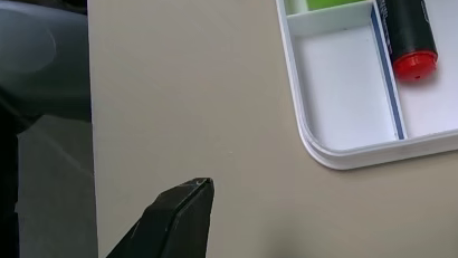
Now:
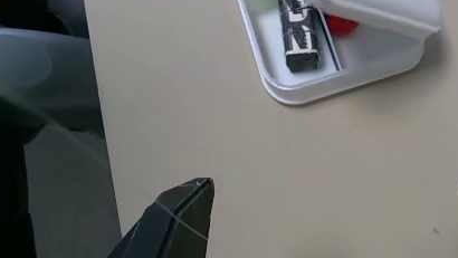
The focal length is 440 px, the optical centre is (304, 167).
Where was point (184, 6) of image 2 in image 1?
[211, 16]
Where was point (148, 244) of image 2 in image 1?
on the gripper
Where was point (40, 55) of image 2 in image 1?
[44, 36]
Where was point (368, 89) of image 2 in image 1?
[433, 158]
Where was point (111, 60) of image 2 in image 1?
[113, 76]
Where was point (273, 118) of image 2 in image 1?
[307, 181]
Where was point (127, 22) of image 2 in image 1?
[139, 29]
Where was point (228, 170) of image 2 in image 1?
[244, 241]
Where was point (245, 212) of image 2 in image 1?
out of view
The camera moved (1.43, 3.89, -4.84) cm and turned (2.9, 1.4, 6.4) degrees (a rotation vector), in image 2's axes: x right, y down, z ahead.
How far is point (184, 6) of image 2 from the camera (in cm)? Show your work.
Match in image 1: (211, 16)
Lens distortion: small
Corrected for the turn = (211, 16) rotated by (-2.9, -1.4, -6.4) degrees = (186, 51)
Disparity in y = 51 − 6 = 45 px
Pixels from centre = 51 − 167 = -116 px
Depth = (focal length × move down − pixels from centre × move ahead) ÷ disparity = (440 × 3.89 − (-116) × (-4.84)) ÷ 45 = (1711.6 − 561.44) ÷ 45 = 1150.16 ÷ 45 = 25.6 cm
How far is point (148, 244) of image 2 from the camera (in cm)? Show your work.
Match in image 1: it moves with the camera, so can't triangulate
Estimated depth ≈ 8.8 cm
